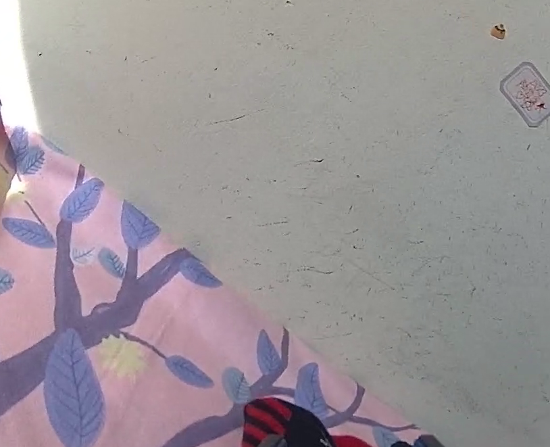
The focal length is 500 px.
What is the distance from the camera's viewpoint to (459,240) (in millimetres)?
285

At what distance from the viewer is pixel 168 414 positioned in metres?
0.20

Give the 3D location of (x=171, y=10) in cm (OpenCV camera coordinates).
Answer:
(-5.7, -11.4, 24.7)

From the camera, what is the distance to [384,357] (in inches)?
12.67

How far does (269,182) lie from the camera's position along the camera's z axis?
281 millimetres

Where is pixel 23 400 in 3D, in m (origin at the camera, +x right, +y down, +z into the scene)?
(-0.094, 0.058, 0.159)

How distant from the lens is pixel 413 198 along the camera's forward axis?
278 millimetres

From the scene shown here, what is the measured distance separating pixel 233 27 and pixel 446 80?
0.11 metres

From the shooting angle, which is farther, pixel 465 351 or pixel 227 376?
pixel 465 351

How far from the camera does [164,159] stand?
0.28 meters

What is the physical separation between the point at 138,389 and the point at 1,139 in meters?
0.17

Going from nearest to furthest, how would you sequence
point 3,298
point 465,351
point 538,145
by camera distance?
point 3,298, point 538,145, point 465,351

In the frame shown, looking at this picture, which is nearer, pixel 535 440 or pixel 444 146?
pixel 444 146

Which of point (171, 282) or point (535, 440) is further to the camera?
point (535, 440)

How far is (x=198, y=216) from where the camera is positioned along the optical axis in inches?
11.51

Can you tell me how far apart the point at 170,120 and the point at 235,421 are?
0.16m

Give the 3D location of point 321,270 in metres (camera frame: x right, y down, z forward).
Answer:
(0.028, 0.028, 0.300)

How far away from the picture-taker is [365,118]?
0.26 m

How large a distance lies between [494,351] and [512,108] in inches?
6.58

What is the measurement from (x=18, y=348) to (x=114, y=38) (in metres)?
0.17

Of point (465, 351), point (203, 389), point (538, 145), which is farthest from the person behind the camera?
point (465, 351)

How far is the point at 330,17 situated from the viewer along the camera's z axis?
0.800ft
